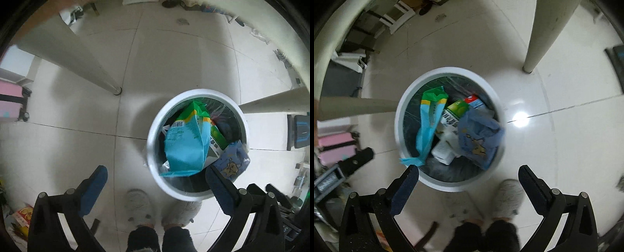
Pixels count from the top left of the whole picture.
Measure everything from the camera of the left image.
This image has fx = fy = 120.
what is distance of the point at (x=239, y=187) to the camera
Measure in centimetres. About 38.0 cm
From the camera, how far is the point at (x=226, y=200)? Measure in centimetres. About 7.0 cm
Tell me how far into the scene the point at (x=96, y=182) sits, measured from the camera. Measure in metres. About 0.091 m
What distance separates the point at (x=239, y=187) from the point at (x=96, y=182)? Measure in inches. About 21.1 in
